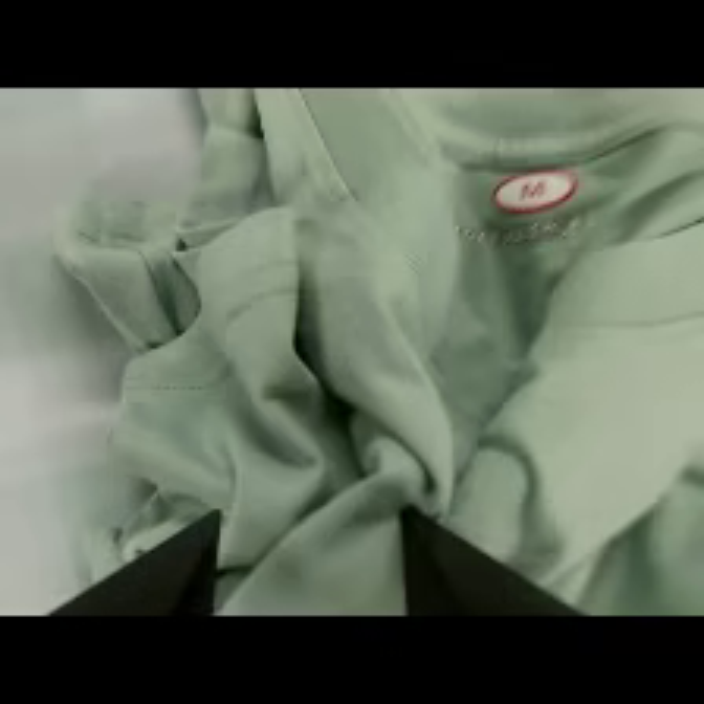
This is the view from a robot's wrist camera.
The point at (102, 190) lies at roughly 25.8 centimetres from the camera.
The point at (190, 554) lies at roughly 16.1 centimetres from the camera.
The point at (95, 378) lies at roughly 25.7 centimetres from the camera.
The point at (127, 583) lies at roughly 14.3 centimetres from the camera.
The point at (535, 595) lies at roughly 13.9 centimetres from the camera.
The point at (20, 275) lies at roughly 25.7 centimetres from the camera.
